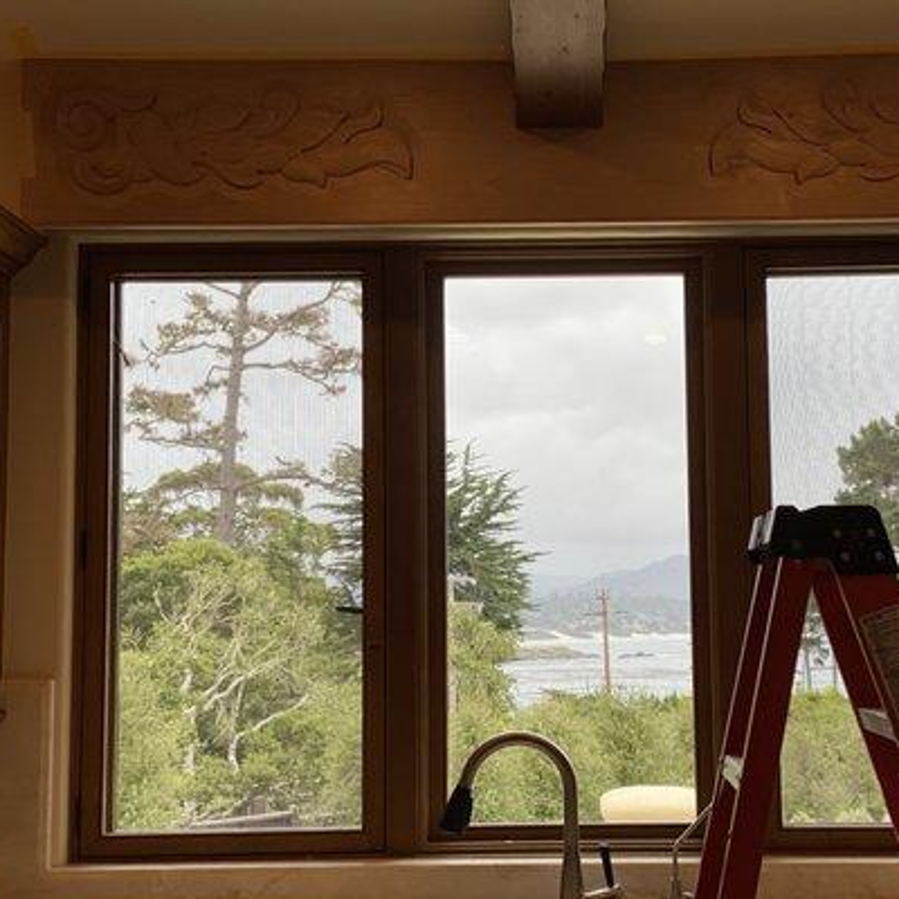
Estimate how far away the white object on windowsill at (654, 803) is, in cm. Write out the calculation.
Edges: (599, 803), (697, 804)
Real size ≈ 21.0 cm
Size in pixels = √((697 − 599)² + (804 − 803)²) = 98 px
Focal length ≈ 1260 px
Depth = focal length × real size ÷ size in pixels = 1260 × 21.0 ÷ 98 = 270.0 cm
